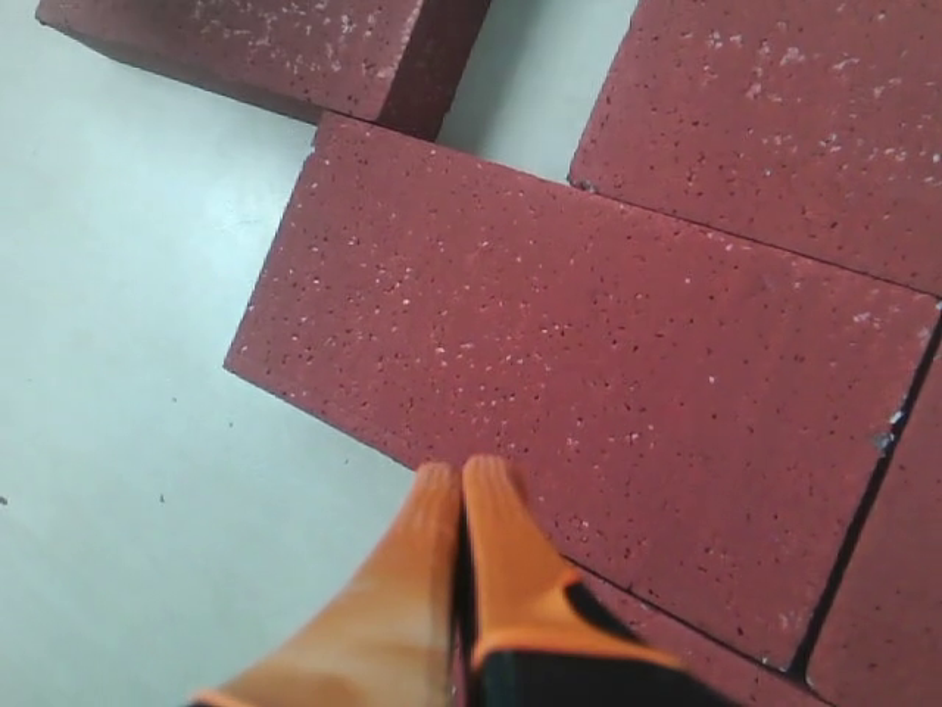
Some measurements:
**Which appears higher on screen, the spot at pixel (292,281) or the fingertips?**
The spot at pixel (292,281) is higher in the camera image.

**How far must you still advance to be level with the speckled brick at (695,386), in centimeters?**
Around 11.4 cm forward.

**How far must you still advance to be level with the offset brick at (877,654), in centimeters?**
Around 5.9 cm forward.

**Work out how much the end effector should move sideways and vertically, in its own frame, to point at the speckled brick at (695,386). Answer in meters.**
Move the gripper 0.076 m right and 0.031 m down.

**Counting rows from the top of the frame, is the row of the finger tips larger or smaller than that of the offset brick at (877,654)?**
The row number is smaller for the finger tips.

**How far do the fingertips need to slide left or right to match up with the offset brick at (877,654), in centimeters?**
For the offset brick at (877,654): 11.7 cm right.

